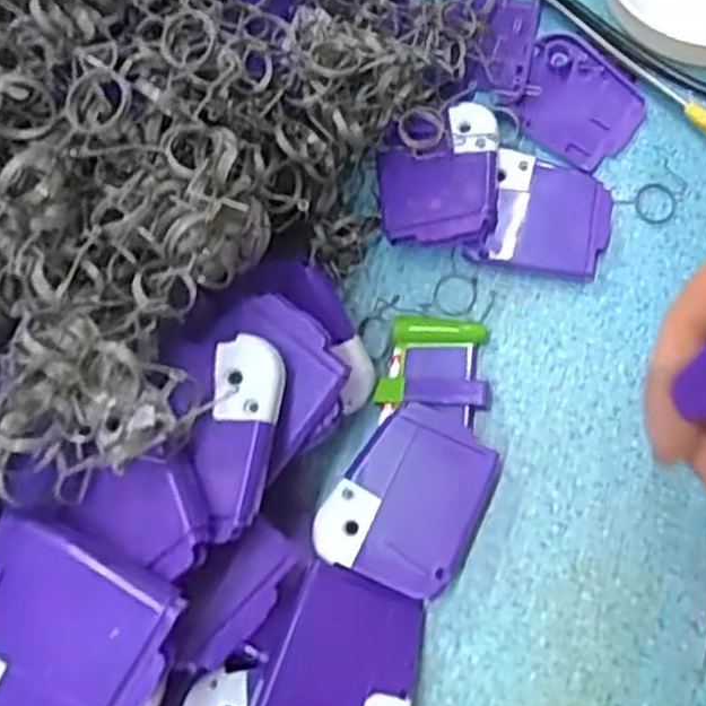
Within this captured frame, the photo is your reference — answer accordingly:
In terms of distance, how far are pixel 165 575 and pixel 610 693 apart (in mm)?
160

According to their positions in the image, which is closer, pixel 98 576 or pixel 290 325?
pixel 98 576

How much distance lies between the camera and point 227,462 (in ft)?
0.892

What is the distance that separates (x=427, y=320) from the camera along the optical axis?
330mm

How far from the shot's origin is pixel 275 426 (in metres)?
0.274

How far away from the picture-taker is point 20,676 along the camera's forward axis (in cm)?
25.5

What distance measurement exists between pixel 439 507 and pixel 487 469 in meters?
0.022

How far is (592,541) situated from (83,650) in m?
0.170

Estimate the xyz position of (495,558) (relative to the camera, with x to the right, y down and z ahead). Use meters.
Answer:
(0.057, 0.076, 0.314)

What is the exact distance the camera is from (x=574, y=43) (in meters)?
0.339

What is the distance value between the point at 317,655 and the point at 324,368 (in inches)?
3.71

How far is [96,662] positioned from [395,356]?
0.456ft

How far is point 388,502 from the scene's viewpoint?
0.308 m

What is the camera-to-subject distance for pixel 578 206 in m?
0.323

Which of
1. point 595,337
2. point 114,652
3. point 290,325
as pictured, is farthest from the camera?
point 595,337

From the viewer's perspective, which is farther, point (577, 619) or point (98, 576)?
point (577, 619)

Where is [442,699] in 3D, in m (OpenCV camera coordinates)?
(0.037, 0.121, 0.308)

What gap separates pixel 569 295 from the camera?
0.326 m

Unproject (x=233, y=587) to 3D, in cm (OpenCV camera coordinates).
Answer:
(-3.3, 7.2, 28.7)

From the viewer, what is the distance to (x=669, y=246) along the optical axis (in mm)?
320

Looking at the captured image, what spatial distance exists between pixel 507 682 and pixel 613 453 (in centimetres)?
9.0

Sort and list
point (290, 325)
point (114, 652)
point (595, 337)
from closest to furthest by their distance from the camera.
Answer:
point (114, 652)
point (290, 325)
point (595, 337)
